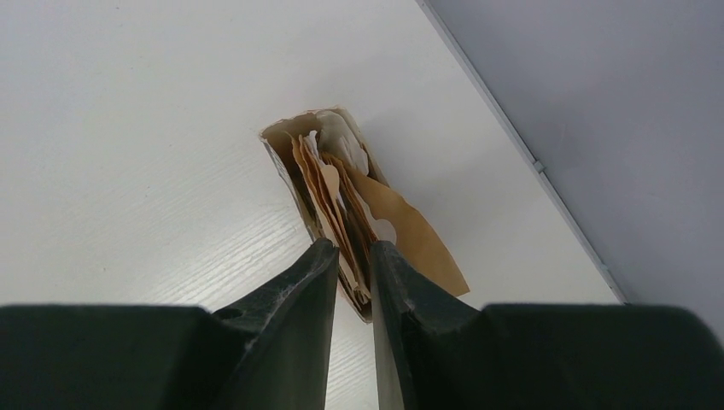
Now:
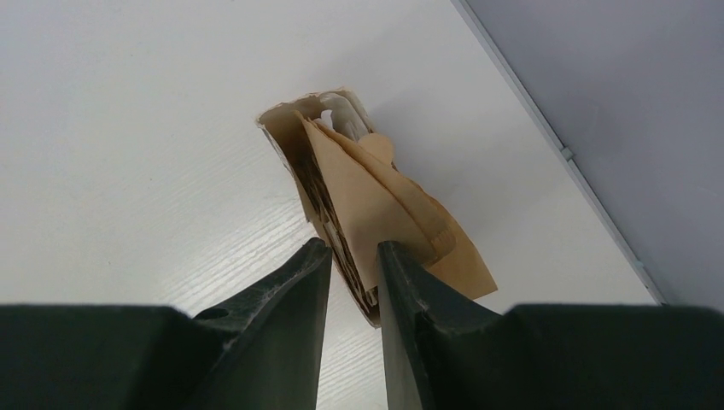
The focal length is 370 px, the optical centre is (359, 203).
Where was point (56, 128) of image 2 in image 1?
[55, 137]
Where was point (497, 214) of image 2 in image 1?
[476, 222]
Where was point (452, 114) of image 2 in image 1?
[435, 130]
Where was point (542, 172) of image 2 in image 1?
[517, 184]
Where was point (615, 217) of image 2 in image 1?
[582, 225]
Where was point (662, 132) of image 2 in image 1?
[619, 148]
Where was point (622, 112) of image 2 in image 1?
[586, 130]
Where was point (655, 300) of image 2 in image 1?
[618, 299]
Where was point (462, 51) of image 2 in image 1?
[444, 73]
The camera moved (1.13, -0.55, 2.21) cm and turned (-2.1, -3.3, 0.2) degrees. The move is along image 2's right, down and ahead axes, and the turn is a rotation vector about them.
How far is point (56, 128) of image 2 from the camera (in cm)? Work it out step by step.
In image 1: (55, 137)
Lens distortion: small
With the camera's turn undone = (55, 137) rotated by (2.1, 3.3, -0.2) degrees = (87, 127)
Shift in x = 87 - 56 = 31 px
Pixels from centre = 87 - 359 = -272 px
Depth = (focal length * move right - pixels from centre * move ahead) / shift = (370 * 1.13 - (-272) * 2.21) / 31 = (418.1 - (-601.12)) / 31 = 1019.22 / 31 = 32.9 cm
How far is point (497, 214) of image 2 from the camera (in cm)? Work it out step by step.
In image 1: (476, 222)
Lens distortion: small
With the camera's turn undone = (476, 222) rotated by (2.1, 3.3, -0.2) degrees = (500, 208)
Shift in y = 208 - 214 = -6 px, too small to triangulate
Depth by eye ~ 34.0 cm
